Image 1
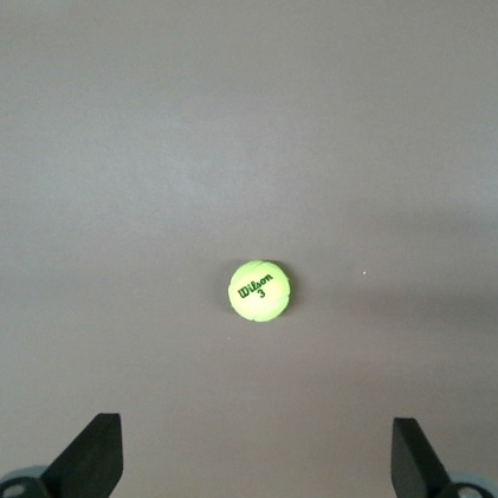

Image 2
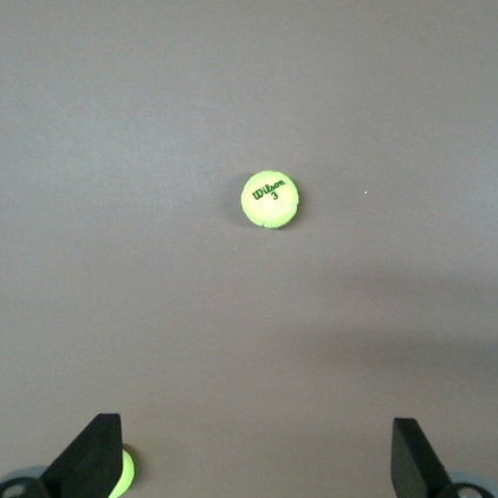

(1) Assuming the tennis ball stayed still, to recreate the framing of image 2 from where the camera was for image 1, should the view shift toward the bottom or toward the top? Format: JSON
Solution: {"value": "toward the bottom"}
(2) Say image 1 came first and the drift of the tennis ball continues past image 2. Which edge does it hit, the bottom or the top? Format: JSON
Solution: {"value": "the top"}
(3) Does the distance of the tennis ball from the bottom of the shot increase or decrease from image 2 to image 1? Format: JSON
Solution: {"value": "decrease"}
